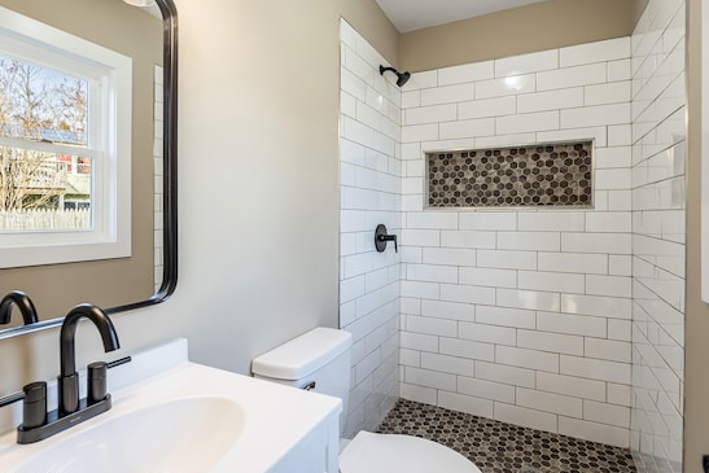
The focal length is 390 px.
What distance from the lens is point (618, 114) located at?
6.61 feet

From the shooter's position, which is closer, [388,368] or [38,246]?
[38,246]

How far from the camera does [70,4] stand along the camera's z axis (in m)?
0.82

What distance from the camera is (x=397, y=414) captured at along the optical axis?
242cm

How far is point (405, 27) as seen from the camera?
2.49m

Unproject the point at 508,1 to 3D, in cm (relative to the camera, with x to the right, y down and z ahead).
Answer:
(88, -134, 217)

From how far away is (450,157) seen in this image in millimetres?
2469

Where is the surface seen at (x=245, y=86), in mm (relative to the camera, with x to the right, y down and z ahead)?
(-365, -505, 1284)

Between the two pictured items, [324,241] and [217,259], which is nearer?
[217,259]

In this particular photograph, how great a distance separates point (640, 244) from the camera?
183cm

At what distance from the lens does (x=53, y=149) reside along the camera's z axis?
793mm

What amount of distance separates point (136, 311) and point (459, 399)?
2.06m

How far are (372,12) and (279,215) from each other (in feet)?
4.76

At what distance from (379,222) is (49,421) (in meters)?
1.72

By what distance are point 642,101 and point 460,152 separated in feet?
3.06

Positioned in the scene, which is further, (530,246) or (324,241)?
(530,246)

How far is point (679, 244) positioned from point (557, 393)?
1.27 metres

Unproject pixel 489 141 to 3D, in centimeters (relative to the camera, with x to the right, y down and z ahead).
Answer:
(81, -57, 230)

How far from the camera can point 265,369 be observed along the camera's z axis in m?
1.29

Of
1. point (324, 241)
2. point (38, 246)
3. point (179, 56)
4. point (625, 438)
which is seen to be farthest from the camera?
point (625, 438)

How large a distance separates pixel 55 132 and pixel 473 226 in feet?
6.79

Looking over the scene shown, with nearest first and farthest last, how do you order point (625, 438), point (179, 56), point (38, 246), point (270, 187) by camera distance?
point (38, 246) → point (179, 56) → point (270, 187) → point (625, 438)

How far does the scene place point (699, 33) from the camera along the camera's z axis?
3.53ft
